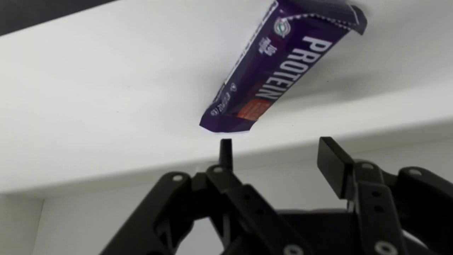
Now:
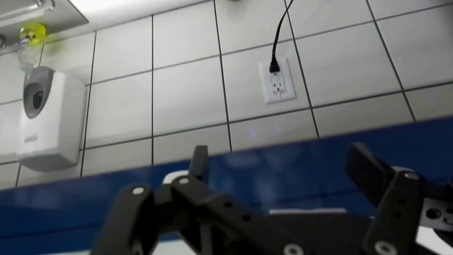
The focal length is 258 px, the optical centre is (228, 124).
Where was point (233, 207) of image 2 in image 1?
on the gripper
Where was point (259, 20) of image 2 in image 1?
out of view
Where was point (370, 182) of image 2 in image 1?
on the gripper
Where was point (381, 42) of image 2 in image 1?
out of view
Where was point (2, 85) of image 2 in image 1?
out of view
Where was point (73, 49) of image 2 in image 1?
out of view
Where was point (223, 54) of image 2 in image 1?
out of view
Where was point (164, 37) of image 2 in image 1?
out of view
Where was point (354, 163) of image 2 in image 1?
on the gripper
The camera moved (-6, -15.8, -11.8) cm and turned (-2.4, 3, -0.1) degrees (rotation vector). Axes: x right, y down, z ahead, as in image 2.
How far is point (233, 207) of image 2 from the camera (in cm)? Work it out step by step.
In image 1: it moves with the camera, so can't triangulate
Depth ≈ 8.9 cm
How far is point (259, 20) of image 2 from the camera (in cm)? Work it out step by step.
In image 1: out of view, so can't triangulate
Depth ≈ 73.0 cm
